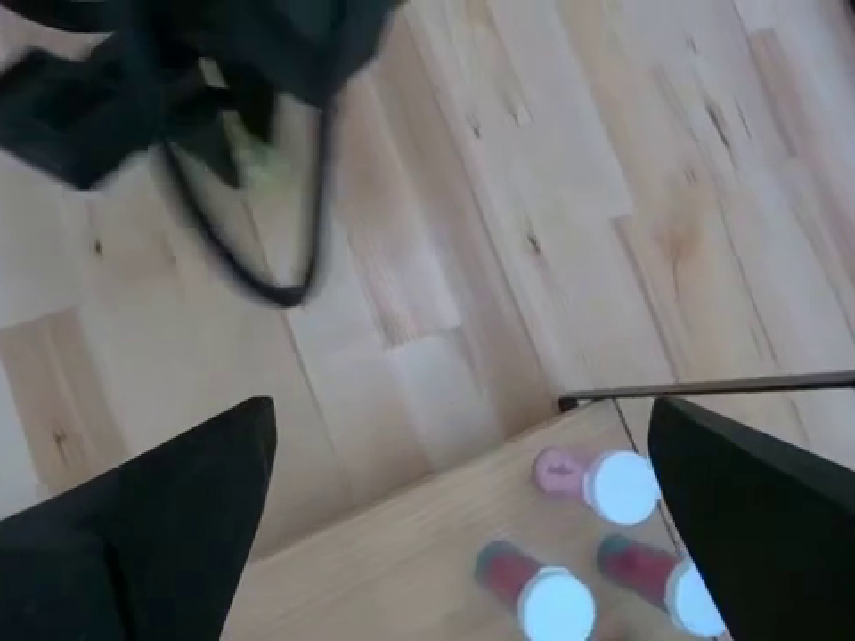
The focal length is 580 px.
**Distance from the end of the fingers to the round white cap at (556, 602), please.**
12.7 centimeters from the fingertips.

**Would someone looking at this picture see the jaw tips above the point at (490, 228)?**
No.

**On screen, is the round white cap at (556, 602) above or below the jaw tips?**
In the picture, the round white cap at (556, 602) is below the jaw tips.

